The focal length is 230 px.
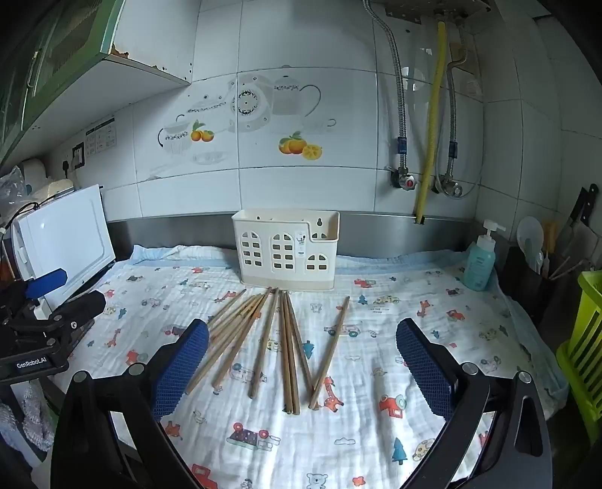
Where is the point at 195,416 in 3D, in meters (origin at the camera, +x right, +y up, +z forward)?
(-0.125, -0.190, 0.205)

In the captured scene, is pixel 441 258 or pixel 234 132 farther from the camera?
pixel 441 258

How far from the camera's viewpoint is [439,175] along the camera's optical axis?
19.01 inches

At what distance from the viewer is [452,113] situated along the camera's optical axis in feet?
1.271

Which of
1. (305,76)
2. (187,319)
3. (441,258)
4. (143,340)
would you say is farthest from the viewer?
(441,258)

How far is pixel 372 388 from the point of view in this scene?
0.247 m

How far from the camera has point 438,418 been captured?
0.188 m

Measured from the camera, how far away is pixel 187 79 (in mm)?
389

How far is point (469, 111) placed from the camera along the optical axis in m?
0.404

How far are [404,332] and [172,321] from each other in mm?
386

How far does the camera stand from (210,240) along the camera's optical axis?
571 mm

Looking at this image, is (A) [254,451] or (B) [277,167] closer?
(A) [254,451]

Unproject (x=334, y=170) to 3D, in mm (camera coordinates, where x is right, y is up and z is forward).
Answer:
(80, 201, 514)

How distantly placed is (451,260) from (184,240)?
2.376ft

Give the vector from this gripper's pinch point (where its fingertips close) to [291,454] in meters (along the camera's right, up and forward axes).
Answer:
(-0.011, -0.167, 0.044)

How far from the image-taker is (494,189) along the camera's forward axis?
0.432 metres

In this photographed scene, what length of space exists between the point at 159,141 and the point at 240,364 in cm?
57.8

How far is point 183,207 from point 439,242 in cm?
70.6

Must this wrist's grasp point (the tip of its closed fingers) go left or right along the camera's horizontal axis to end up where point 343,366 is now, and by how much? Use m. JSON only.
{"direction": "right", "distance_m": 0.057}

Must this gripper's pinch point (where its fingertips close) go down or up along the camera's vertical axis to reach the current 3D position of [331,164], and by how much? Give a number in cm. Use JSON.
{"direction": "up", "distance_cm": 24.9}

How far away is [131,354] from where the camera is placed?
27.2 cm

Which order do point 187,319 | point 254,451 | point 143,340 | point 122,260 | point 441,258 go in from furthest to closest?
point 122,260 → point 441,258 → point 187,319 → point 143,340 → point 254,451

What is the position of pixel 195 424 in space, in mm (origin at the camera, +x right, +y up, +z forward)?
(-121, -195, 194)

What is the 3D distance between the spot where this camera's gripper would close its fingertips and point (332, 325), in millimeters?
248

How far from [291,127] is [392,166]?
25.9 centimetres

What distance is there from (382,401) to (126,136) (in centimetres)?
83.5

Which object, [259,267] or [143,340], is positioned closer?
[143,340]
